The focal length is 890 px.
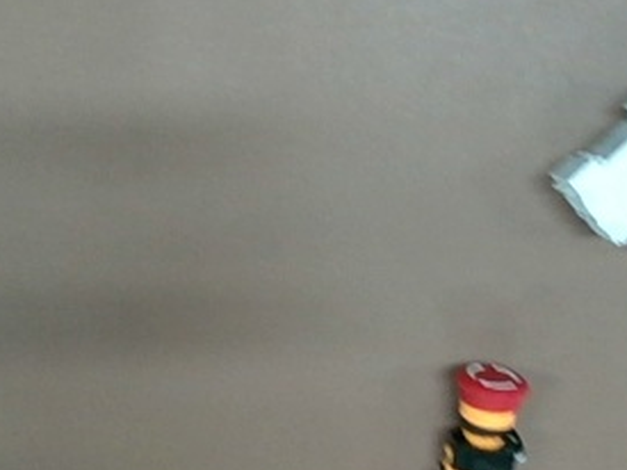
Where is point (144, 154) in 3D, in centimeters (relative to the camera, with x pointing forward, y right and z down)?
(45.8, -8.7, -4.2)

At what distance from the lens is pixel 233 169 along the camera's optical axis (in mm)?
461

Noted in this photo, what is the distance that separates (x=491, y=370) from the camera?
0.47 metres

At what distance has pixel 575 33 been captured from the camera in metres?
0.45

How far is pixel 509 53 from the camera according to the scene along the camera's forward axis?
17.80 inches

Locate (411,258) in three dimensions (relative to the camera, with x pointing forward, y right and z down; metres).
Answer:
(0.471, 0.053, 0.013)

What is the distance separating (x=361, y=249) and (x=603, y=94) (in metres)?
0.15

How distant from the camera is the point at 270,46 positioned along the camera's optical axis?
1.476 feet

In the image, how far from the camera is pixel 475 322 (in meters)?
0.48

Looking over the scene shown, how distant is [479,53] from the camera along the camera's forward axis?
45.2 cm

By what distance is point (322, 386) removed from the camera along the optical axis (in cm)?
48.3

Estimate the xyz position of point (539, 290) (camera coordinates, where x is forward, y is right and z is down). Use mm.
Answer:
(475, 123, 30)

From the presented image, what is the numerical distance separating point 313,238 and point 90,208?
0.12 m

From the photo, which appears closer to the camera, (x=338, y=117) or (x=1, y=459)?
(x=338, y=117)

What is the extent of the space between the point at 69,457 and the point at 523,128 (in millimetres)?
303

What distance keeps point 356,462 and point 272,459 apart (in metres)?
0.05

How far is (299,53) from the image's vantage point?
1.478 ft

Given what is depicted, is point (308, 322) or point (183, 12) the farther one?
point (308, 322)

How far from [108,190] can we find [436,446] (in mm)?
227

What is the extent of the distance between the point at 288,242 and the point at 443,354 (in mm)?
105
